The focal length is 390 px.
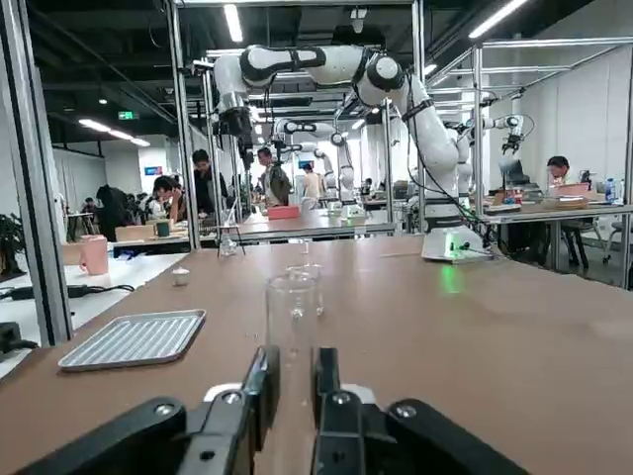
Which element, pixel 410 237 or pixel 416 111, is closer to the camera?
pixel 416 111

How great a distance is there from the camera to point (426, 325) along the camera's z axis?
2.343 ft

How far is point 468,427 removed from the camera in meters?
0.41

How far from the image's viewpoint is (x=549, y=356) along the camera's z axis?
55.4 cm

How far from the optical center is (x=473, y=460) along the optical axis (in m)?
0.08

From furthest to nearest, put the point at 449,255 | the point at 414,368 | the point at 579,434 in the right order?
the point at 449,255 > the point at 414,368 > the point at 579,434

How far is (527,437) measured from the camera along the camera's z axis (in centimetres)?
38.6

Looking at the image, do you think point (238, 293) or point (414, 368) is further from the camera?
point (238, 293)

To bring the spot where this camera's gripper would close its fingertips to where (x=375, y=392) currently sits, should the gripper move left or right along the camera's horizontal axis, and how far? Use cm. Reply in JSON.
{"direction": "right", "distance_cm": 8.2}

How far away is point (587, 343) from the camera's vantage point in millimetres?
585

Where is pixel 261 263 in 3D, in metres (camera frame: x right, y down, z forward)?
(-0.210, 0.077, 1.426)

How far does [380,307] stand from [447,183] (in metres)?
0.60

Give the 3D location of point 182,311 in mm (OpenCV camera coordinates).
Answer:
(-319, 161, 901)

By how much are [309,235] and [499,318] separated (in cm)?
199.4

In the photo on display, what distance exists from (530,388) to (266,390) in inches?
18.36

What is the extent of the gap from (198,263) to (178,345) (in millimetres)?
881

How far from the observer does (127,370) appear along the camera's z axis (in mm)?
598

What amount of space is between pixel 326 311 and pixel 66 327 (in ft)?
1.68

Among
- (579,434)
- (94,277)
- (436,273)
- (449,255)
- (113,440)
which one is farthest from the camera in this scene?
(94,277)

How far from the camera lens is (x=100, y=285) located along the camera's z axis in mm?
1274

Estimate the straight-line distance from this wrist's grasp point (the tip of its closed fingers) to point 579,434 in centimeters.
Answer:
38.3

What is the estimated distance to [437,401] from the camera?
1.511 ft

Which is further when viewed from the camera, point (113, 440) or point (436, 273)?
point (436, 273)

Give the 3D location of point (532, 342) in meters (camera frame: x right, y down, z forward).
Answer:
(0.341, 0.159, 0.606)

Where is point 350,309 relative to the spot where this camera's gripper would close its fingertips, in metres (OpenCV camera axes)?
(0.079, 0.094, 0.680)

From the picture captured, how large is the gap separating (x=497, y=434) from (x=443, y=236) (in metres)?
0.93

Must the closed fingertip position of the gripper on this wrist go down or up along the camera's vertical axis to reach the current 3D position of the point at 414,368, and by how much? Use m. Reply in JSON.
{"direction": "down", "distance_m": 0.129}
